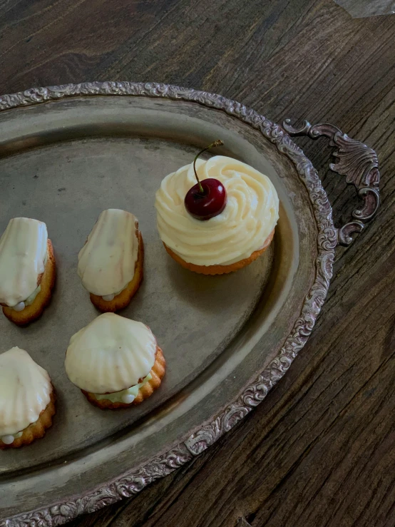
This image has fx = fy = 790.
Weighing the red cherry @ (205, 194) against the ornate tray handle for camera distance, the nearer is the red cherry.
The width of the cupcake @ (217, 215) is 0.074m.
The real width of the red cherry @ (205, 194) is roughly 0.022m.
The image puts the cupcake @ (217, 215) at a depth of 0.472m.
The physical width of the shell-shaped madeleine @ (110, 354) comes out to 0.055m.
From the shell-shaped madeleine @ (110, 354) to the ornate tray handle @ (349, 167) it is 0.211m.
